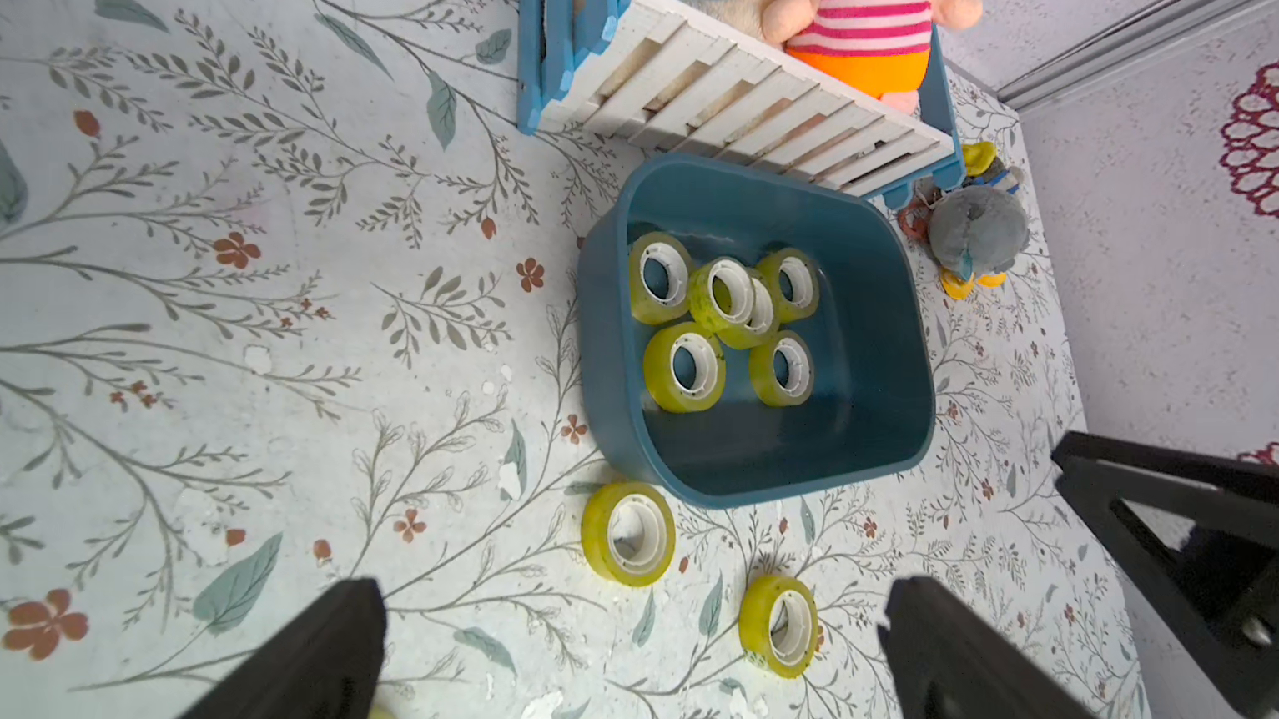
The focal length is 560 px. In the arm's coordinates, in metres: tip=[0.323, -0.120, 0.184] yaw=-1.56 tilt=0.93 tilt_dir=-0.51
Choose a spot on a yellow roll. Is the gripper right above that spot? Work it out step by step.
Yellow roll: at (631, 533)
Spot straight below the gripper: (409, 529)
Gap right in the picture ≈ 0.110 m
Gap up in the picture ≈ -0.007 m
Picture right, in the arm's axes = (cos(yaw), sin(yaw)) = (cos(-1.56), sin(-1.56)) = (0.011, -1.000)
Picture up, in the arm's axes = (-sin(yaw), cos(yaw)) = (1.000, 0.011)
Move = gap right * picture right + gap up * picture up = 0.110 * (0.011, -1.000) + (-0.007) * (1.000, 0.011) = (-0.006, -0.110) m
Target = tip + move = (0.323, -0.120) + (-0.006, -0.110) = (0.317, -0.230) m
Length of the move = sqrt((-0.006)^2 + (-0.110)^2) = 0.110 m
Lined up (within 0.02 m)? 0.110 >= 0.02, so no
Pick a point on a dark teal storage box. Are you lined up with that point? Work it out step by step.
Dark teal storage box: at (742, 453)
Spot straight below the gripper: (409, 529)
Gap right in the picture ≈ 0.195 m
Gap up in the picture ≈ 0.033 m
Picture right, in the arm's axes = (cos(yaw), sin(yaw)) = (cos(-1.56), sin(-1.56)) = (0.011, -1.000)
Picture up, in the arm's axes = (-sin(yaw), cos(yaw)) = (1.000, 0.011)
Move = gap right * picture right + gap up * picture up = 0.195 * (0.011, -1.000) + 0.033 * (1.000, 0.011) = (0.035, -0.195) m
Target = tip + move = (0.323, -0.120) + (0.035, -0.195) = (0.358, -0.315) m
Length of the move = sqrt(0.035^2 + (-0.195)^2) = 0.198 m
Lined up (within 0.02 m)? 0.198 >= 0.02, so no
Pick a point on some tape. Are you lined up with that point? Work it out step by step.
Tape: at (786, 390)
Spot straight below the gripper: (409, 529)
Gap right in the picture ≈ 0.224 m
Gap up in the picture ≈ 0.070 m
Picture right, in the arm's axes = (cos(yaw), sin(yaw)) = (cos(-1.56), sin(-1.56)) = (0.011, -1.000)
Picture up, in the arm's axes = (-sin(yaw), cos(yaw)) = (1.000, 0.011)
Move = gap right * picture right + gap up * picture up = 0.224 * (0.011, -1.000) + 0.070 * (1.000, 0.011) = (0.072, -0.223) m
Target = tip + move = (0.323, -0.120) + (0.072, -0.223) = (0.395, -0.343) m
Length of the move = sqrt(0.072^2 + (-0.223)^2) = 0.234 m
Lined up (within 0.02 m)? 0.234 >= 0.02, so no
